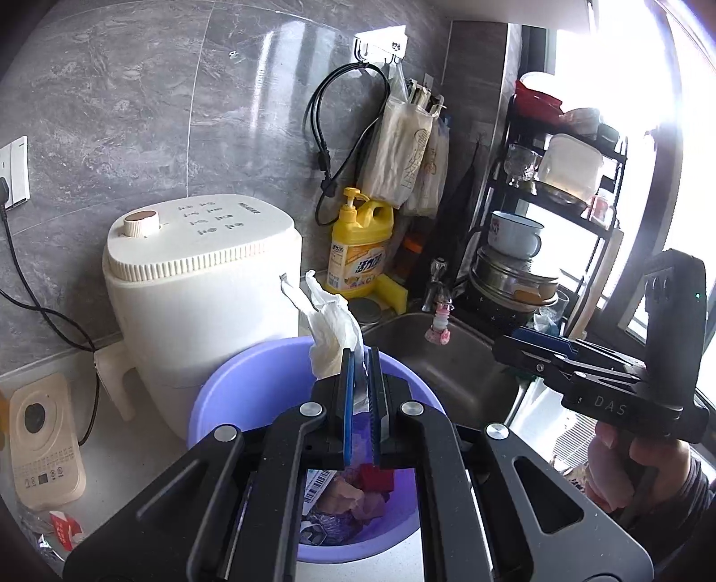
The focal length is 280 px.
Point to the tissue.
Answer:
(334, 329)

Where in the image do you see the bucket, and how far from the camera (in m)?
(251, 376), 0.216 m

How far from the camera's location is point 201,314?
0.601 ft

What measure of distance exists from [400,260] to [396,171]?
0.250 metres

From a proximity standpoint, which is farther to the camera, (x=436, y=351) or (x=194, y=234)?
(x=436, y=351)

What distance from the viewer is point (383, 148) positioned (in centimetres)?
46.8

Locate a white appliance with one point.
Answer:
(202,287)

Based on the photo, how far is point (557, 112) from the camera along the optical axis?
1.114 feet

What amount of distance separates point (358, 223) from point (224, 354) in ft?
1.196

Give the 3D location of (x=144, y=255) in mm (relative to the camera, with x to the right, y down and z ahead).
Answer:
(-154, -23, 155)

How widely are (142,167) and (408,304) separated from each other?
57.9 centimetres

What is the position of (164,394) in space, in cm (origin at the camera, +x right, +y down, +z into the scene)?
(-18.2, 10.1, 19.9)

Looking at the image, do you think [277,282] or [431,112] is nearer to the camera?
[277,282]

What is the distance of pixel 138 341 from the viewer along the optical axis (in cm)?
16.7

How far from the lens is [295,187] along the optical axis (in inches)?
17.81

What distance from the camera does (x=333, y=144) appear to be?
45.5 cm

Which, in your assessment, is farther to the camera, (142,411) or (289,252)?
(142,411)

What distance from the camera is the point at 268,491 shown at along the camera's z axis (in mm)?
45

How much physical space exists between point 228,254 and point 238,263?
0.038 feet

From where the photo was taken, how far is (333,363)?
0.138 metres
